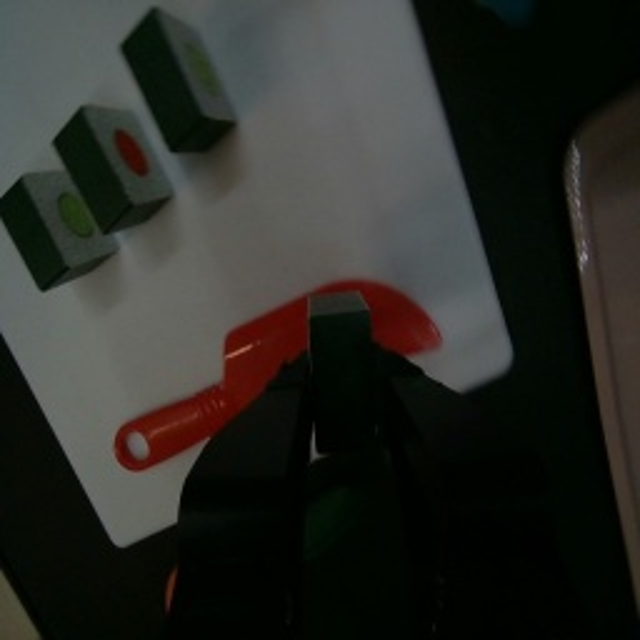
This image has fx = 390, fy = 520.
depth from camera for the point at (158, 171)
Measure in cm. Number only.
20.2
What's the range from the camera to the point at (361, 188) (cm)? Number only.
19.2
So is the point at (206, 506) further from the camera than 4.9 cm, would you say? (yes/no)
Yes
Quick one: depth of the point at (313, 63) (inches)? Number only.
7.2
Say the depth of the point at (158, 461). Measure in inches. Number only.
9.3
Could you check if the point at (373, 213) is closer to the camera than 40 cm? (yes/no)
Yes
